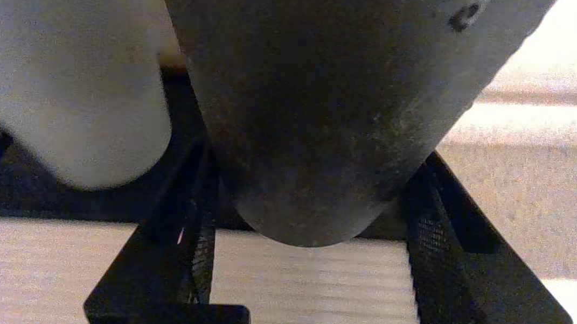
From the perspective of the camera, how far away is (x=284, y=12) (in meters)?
0.06

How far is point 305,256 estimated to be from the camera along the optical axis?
15.0 cm

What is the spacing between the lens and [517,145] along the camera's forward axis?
274 mm

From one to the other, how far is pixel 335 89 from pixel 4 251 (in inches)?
6.45

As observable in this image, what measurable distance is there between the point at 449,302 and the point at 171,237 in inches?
3.39

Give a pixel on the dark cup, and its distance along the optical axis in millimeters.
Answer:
(313, 67), 67 millimeters

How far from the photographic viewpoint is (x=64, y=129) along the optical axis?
0.425 feet

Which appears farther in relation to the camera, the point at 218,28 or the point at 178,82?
the point at 178,82

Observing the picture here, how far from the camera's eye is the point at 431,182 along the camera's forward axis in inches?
4.96

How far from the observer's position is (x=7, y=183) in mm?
170

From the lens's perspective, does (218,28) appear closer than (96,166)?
Yes

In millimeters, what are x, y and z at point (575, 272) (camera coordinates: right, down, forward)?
(177, 68, 218)

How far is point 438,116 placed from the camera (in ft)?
0.27

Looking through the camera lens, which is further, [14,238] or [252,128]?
[14,238]

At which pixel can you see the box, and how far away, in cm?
[43, 266], 14.5 cm

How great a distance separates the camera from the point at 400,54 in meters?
0.06

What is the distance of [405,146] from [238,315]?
0.06 meters

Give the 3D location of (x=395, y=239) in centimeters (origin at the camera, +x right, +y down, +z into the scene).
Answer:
(4.7, 3.4, 15.7)

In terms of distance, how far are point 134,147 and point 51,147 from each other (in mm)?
32
